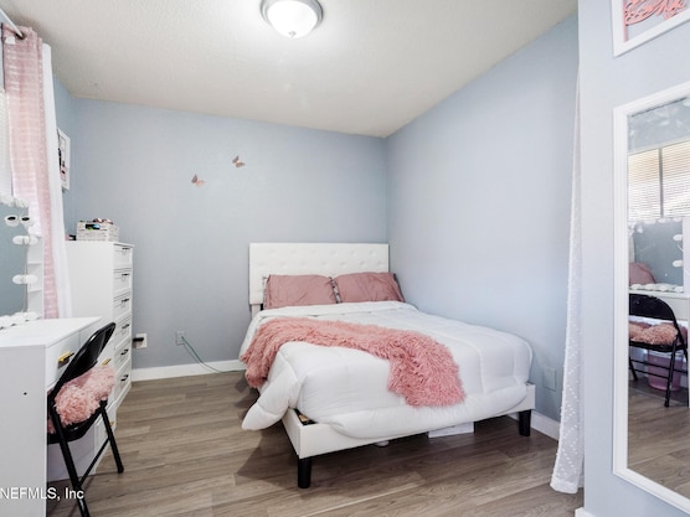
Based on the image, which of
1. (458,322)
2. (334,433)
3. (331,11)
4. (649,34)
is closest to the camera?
(649,34)

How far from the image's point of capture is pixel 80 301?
235 centimetres

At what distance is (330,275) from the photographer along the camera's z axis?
3.76 meters

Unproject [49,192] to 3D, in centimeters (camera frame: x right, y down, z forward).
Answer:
(-173, -38, 205)

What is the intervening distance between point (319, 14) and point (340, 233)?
7.29 ft

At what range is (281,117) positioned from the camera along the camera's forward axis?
135 inches

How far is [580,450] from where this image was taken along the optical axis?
62.7 inches

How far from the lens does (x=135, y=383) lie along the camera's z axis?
10.0ft

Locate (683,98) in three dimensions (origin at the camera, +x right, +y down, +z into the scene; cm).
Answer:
(112, -53, 114)

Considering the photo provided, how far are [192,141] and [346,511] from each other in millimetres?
3200

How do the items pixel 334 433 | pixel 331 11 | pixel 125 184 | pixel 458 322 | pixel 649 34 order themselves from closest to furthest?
pixel 649 34 < pixel 334 433 < pixel 331 11 < pixel 458 322 < pixel 125 184

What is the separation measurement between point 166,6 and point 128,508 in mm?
2488

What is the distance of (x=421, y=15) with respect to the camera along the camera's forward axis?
6.54 feet

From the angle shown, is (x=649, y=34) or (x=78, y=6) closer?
(x=649, y=34)

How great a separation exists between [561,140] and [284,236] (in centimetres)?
253

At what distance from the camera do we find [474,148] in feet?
9.00

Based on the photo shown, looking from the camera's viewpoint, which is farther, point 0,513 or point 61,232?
point 61,232

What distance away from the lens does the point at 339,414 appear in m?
1.65

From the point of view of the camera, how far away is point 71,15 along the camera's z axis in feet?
6.52

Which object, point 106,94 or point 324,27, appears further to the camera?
point 106,94

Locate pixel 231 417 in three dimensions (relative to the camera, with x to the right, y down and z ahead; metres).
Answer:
(-0.78, 1.09, 2.41)

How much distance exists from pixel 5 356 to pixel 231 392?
1772 millimetres

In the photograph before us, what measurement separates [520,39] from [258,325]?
2.71 metres
